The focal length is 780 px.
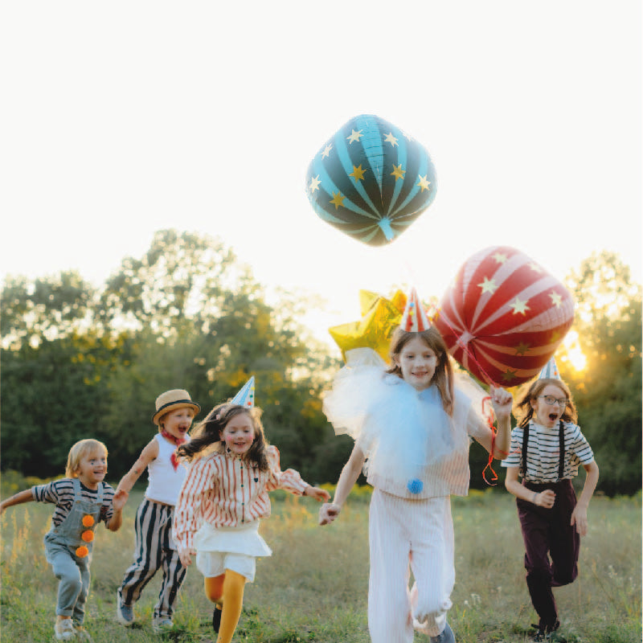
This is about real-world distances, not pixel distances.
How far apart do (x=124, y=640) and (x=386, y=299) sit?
288 cm

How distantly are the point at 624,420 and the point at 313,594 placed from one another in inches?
807

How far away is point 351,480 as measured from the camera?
14.9 ft

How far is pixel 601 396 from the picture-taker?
2553cm

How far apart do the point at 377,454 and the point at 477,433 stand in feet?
1.93

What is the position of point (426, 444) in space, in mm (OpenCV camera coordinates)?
(577, 674, 4277)

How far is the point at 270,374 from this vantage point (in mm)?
27703

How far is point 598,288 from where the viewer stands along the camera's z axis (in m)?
27.7

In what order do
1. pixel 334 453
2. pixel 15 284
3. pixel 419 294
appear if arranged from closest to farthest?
pixel 419 294 < pixel 334 453 < pixel 15 284

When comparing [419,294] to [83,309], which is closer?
[419,294]

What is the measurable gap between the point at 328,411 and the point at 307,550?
3724 mm

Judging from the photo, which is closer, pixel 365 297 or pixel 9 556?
pixel 365 297

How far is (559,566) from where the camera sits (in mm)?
5441

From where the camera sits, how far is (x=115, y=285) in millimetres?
33844

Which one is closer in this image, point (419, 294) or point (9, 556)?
point (419, 294)

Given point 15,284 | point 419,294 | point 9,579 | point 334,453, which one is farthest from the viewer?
point 15,284

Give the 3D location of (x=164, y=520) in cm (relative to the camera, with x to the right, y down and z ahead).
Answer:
(-119, 151, 589)

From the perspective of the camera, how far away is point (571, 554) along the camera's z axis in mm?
5430

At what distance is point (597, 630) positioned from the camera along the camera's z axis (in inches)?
210

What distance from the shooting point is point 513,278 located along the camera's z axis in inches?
180

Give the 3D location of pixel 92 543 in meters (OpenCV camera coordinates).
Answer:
(-1.70, 1.64, 5.75)

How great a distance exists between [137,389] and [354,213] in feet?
80.8

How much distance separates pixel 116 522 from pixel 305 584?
2.12 m
